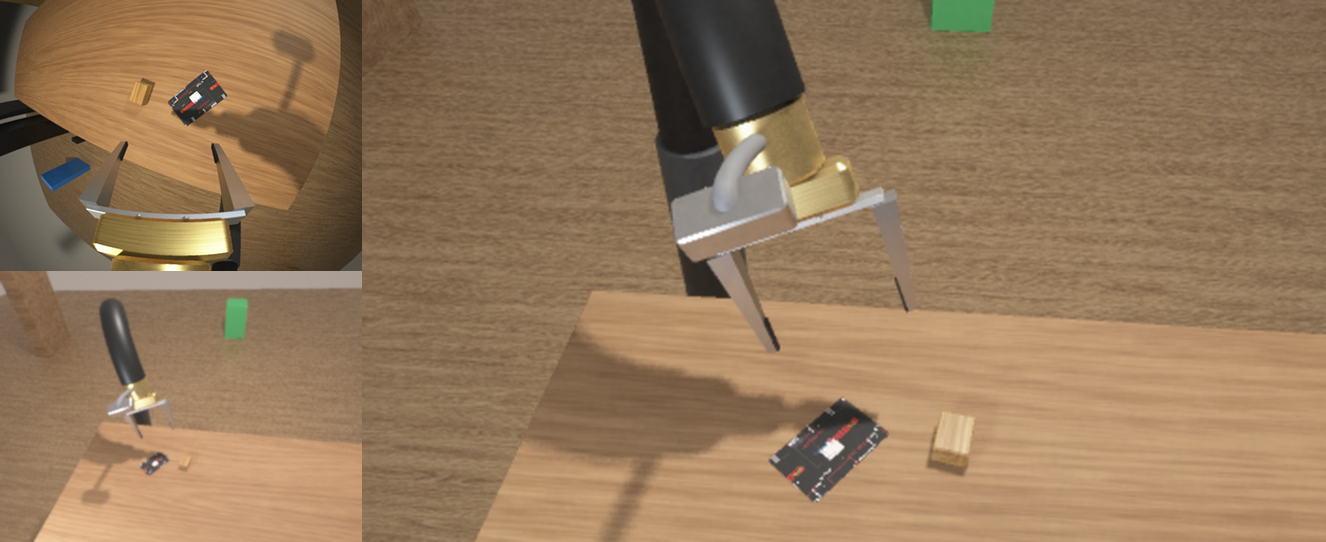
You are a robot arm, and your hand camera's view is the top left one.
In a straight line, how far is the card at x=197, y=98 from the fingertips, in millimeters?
About 96 millimeters straight-line.
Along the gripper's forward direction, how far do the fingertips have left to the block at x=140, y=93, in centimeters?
It's 9.7 centimeters.
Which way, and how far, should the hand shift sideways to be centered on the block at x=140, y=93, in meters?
Maybe 0.054 meters left.
